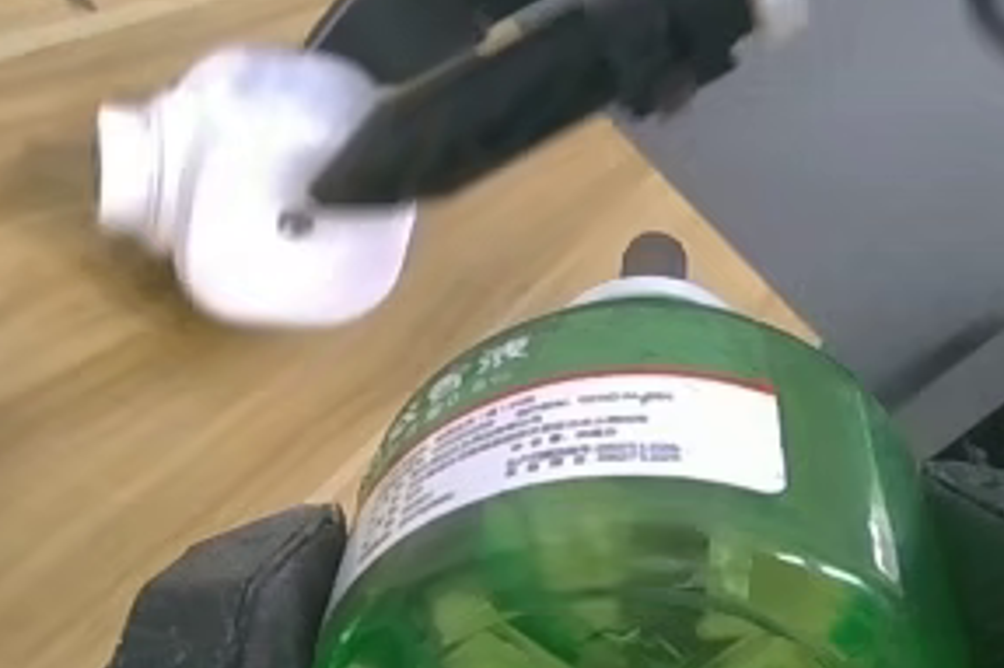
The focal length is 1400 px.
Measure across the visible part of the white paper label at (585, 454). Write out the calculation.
Physical size ≈ 3.0 cm
Opposite edges: (360, 506), (776, 410)
Size in pixels = √((776 - 360)² + (506 - 410)²) = 427 px
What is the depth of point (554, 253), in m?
0.485
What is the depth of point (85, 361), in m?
0.311
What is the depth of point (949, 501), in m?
0.093
